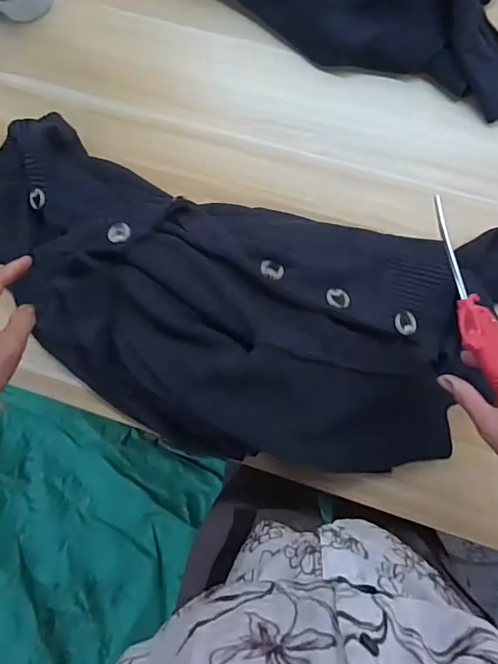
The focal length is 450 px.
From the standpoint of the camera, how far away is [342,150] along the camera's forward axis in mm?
574

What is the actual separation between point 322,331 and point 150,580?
3.632 ft

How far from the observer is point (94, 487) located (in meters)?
1.356

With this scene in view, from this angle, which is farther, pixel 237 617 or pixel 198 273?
pixel 198 273

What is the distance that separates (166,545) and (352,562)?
0.998 meters

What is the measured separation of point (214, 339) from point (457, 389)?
0.252 meters

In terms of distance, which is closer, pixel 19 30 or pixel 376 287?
pixel 376 287

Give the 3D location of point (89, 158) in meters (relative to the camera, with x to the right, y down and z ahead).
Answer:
(-0.211, -0.234, 0.575)

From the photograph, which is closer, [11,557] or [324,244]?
[324,244]

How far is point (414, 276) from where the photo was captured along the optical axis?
0.516 meters

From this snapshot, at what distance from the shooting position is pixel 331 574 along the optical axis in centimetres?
43.8

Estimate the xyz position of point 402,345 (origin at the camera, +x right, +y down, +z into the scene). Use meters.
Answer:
(0.174, 0.010, 0.515)

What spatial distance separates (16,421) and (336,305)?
1188mm

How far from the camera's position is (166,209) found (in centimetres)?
55.0

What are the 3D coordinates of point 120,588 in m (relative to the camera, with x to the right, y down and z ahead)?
(-0.335, 0.655, 1.366)

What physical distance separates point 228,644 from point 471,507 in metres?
0.418

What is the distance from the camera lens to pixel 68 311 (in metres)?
0.548

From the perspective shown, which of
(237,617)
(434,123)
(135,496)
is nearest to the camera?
(237,617)

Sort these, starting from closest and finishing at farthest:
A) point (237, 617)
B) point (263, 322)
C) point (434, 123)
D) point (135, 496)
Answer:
point (237, 617), point (263, 322), point (434, 123), point (135, 496)

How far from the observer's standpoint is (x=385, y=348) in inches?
20.21

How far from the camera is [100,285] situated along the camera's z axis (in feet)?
1.762

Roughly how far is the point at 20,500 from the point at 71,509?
150mm

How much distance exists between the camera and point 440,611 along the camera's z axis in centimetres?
35.9
